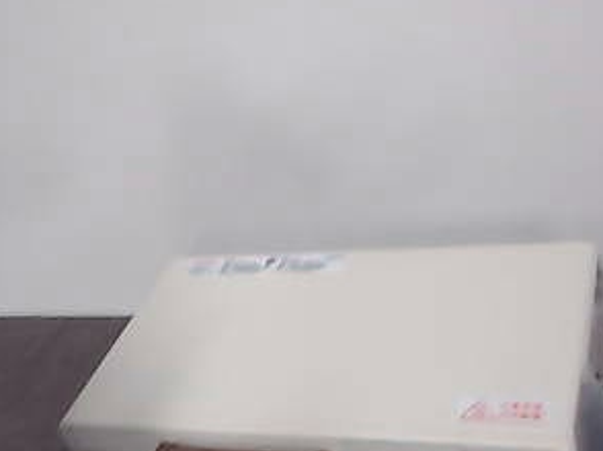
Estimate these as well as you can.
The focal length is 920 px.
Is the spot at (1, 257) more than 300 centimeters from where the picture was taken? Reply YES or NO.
NO

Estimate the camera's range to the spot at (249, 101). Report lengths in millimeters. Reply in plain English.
The spot at (249, 101) appears at a camera distance of 906 millimeters.

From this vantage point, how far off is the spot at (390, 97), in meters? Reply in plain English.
The distance between the lens and the spot at (390, 97) is 0.855 meters.

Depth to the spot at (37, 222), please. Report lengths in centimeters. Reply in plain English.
The spot at (37, 222) is at a depth of 109.6 centimeters.

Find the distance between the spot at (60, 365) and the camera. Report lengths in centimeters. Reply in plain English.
The spot at (60, 365) has a depth from the camera of 108.4 centimeters.

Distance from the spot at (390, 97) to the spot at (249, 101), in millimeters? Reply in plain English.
Taking depth into account, the spot at (249, 101) and the spot at (390, 97) are 143 millimeters apart.

